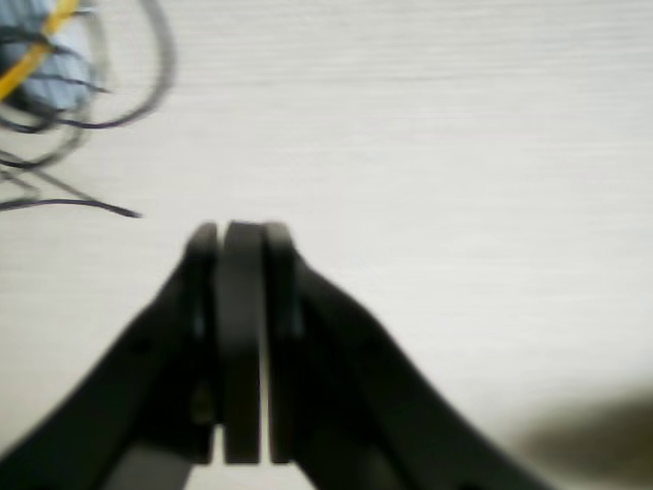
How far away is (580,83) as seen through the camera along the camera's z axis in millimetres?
341

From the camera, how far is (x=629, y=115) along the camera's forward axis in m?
0.356

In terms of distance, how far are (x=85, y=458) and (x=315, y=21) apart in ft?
0.932

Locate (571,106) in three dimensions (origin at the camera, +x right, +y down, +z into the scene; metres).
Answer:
(0.137, -0.077, 0.350)

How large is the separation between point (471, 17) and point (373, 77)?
0.184 feet

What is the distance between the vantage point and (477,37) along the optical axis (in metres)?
0.319

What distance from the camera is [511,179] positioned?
14.91 inches

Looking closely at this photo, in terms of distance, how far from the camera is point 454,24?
1.032 feet

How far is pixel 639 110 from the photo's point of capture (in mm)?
355

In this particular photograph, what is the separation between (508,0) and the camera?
12.20 inches

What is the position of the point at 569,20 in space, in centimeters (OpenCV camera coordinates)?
(12.2, -11.4, 31.9)

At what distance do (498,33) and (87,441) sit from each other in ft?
1.021

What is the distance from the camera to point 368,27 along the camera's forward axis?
31.1 centimetres

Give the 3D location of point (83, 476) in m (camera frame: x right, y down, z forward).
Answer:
(-0.026, 0.025, 0.057)

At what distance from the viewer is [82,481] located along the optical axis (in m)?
0.056
